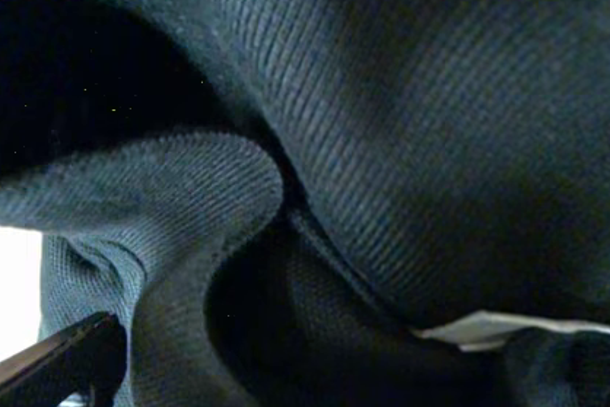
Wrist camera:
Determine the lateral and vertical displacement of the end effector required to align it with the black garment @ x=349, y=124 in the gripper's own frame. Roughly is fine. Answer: 0 centimeters to the right, then 4 centimeters up
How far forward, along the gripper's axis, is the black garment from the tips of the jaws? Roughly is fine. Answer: 1 centimeter
